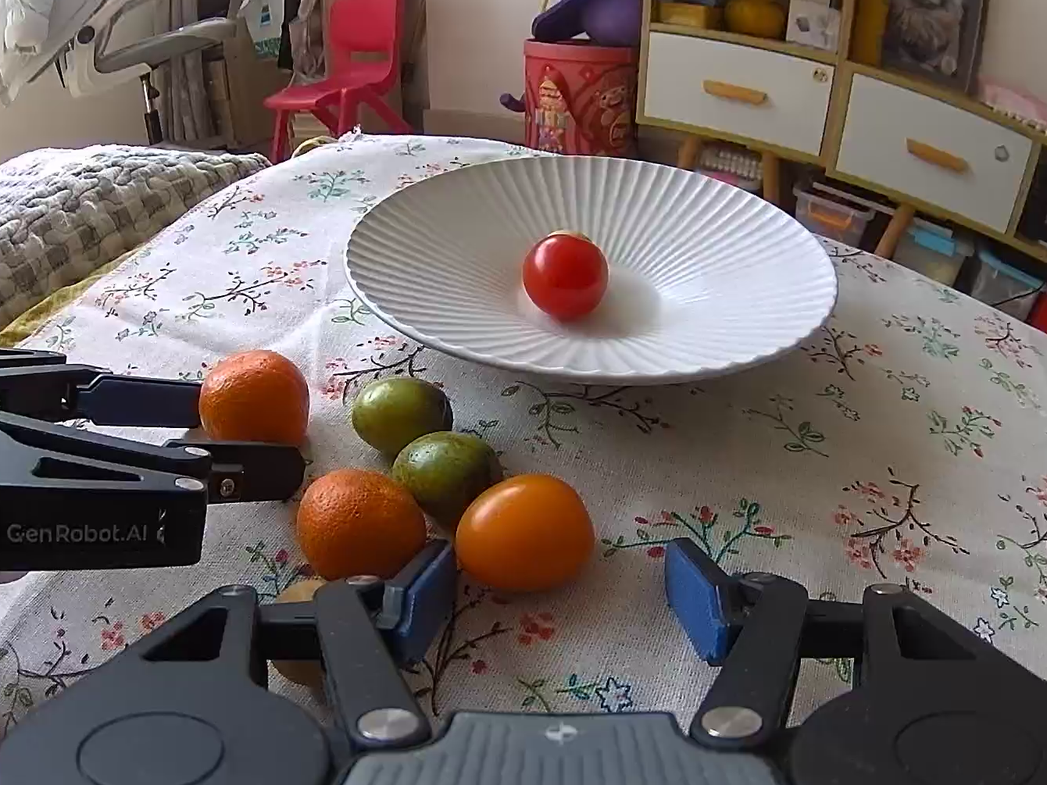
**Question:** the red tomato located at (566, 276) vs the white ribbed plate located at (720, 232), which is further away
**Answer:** the white ribbed plate

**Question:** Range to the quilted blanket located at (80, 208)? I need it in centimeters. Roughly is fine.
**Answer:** 30 centimeters

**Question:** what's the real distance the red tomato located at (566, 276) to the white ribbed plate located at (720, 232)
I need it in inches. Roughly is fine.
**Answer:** 4 inches

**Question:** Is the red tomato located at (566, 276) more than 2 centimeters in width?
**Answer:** yes

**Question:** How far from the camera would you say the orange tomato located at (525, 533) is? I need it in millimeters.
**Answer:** 146 millimeters

